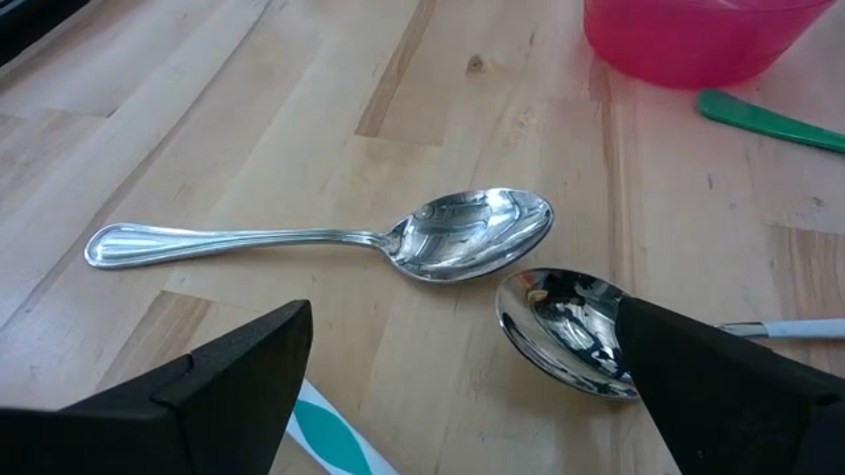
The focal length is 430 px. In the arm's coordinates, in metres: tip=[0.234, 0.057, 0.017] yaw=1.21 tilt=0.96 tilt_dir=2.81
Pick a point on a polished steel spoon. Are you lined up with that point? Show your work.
Polished steel spoon: at (477, 228)
Spot straight below the gripper: (462, 367)
Error right in the picture ≈ 0.007 m
Error up in the picture ≈ 0.043 m
Picture right, in the arm's axes = (cos(yaw), sin(yaw)) = (cos(1.21), sin(1.21)) = (0.353, 0.936)
Picture up, in the arm's axes = (-sin(yaw), cos(yaw)) = (-0.936, 0.353)
Move = error right × picture right + error up × picture up = 0.007 × (0.353, 0.936) + 0.043 × (-0.936, 0.353) = (-0.038, 0.022) m
New position = tip + move = (0.234, 0.057) + (-0.038, 0.022) = (0.196, 0.079) m
Distance to move = √((-0.038)² + 0.022²) = 0.044 m
Lined up (within 0.02 m)? 0.044 ≥ 0.02, so no
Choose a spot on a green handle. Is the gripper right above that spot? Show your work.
Green handle: at (722, 107)
Spot straight below the gripper: (462, 367)
Error right in the picture ≈ 0.133 m
Error up in the picture ≈ 0.124 m
Picture right, in the arm's axes = (cos(yaw), sin(yaw)) = (cos(1.21), sin(1.21)) = (0.353, 0.936)
Picture up, in the arm's axes = (-sin(yaw), cos(yaw)) = (-0.936, 0.353)
Move = error right × picture right + error up × picture up = 0.133 × (0.353, 0.936) + 0.124 × (-0.936, 0.353) = (-0.069, 0.168) m
New position = tip + move = (0.234, 0.057) + (-0.069, 0.168) = (0.165, 0.225) m
Distance to move = √((-0.069)² + 0.168²) = 0.182 m
Lined up (within 0.02 m)? 0.182 ≥ 0.02, so no
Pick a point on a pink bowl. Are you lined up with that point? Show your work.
Pink bowl: at (684, 44)
Spot straight below the gripper: (462, 367)
Error right in the picture ≈ 0.110 m
Error up in the picture ≈ 0.140 m
Picture right, in the arm's axes = (cos(yaw), sin(yaw)) = (cos(1.21), sin(1.21)) = (0.353, 0.936)
Picture up, in the arm's axes = (-sin(yaw), cos(yaw)) = (-0.936, 0.353)
Move = error right × picture right + error up × picture up = 0.110 × (0.353, 0.936) + 0.140 × (-0.936, 0.353) = (-0.092, 0.152) m
New position = tip + move = (0.234, 0.057) + (-0.092, 0.152) = (0.142, 0.209) m
Distance to move = √((-0.092)² + 0.152²) = 0.178 m
Lined up (within 0.02 m)? 0.178 ≥ 0.02, so no
